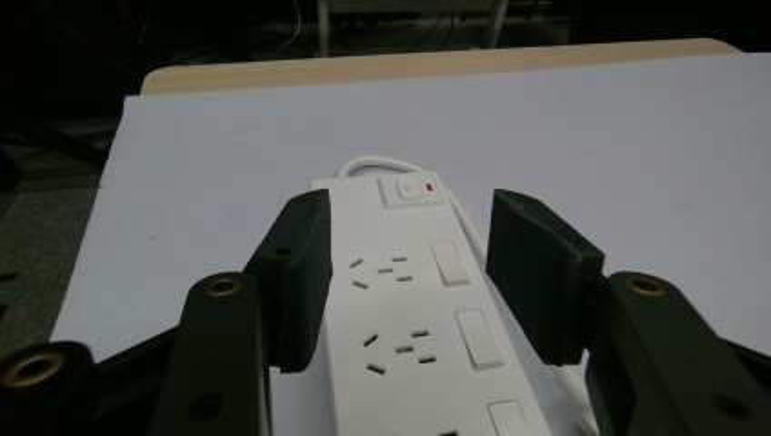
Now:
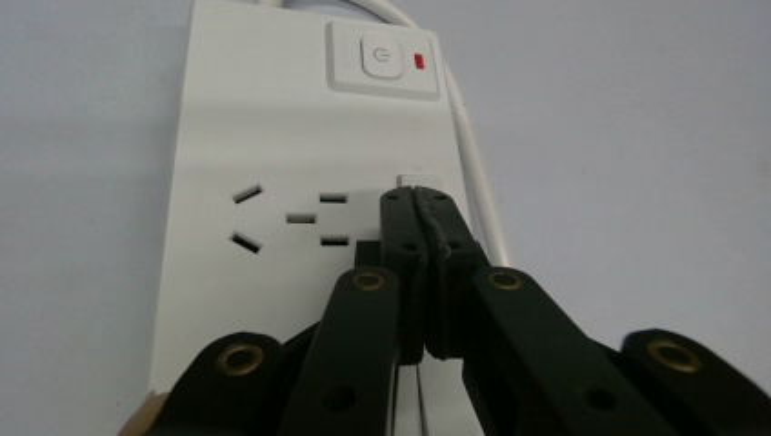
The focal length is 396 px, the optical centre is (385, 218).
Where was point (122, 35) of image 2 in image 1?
[270, 209]
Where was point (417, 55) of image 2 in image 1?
[427, 184]
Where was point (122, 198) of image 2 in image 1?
hidden
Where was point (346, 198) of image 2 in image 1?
[406, 259]
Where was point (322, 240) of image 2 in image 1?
[398, 280]
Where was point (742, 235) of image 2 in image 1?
[678, 248]
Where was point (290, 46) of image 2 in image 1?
[361, 194]
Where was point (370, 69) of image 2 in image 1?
[404, 196]
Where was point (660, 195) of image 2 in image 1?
[608, 233]
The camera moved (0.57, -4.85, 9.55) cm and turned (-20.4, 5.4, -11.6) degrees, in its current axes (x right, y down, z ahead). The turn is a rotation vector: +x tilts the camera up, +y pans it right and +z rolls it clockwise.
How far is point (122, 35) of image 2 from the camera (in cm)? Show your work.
Same point in image 1: (270, 209)
Lens distortion: small
With the camera's turn undone = (270, 209) rotated by (20.4, -5.4, 11.6) degrees = (236, 27)
Disparity in x = 236 - 122 = 114 px
Pixels from centre = 236 - 385 = -149 px
Depth = (focal length × move right - pixels from centre × move ahead) / disparity = (396 × 0.57 - (-149) × 9.55) / 114 = (225.72 - (-1422.95)) / 114 = 1648.67 / 114 = 14.5 cm
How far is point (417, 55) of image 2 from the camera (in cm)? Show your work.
Same point in image 1: (427, 184)
Lens distortion: small
With the camera's turn undone = (427, 184) rotated by (20.4, -5.4, 11.6) degrees = (413, 39)
Disparity in y = 39 - 55 = -16 px
Pixels from centre = 39 - 218 = -179 px
Depth = (focal length × move down - pixels from centre × move ahead) / disparity = (396 × (-4.85) - (-179) × 9.55) / (-16) = (-1920.6 - (-1709.45)) / (-16) = -211.15 / (-16) = 13.2 cm
